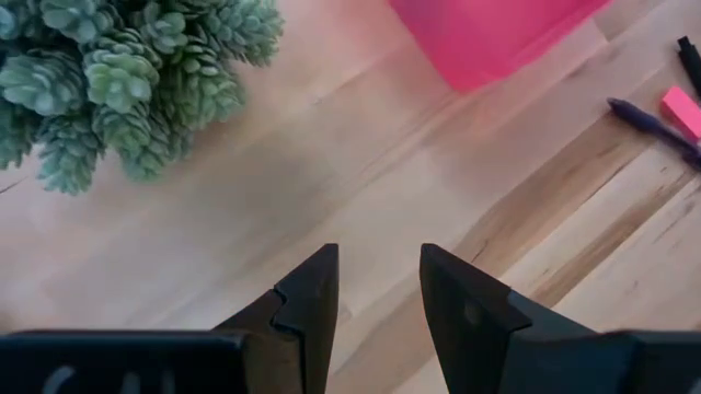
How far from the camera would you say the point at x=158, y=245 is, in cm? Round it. 22 cm
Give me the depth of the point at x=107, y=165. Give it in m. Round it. 0.22 m
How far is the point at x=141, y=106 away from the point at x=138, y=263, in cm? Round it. 13 cm
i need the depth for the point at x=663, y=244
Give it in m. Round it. 0.28 m
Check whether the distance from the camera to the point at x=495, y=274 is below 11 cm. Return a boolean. False
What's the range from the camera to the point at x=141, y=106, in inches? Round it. 5 in
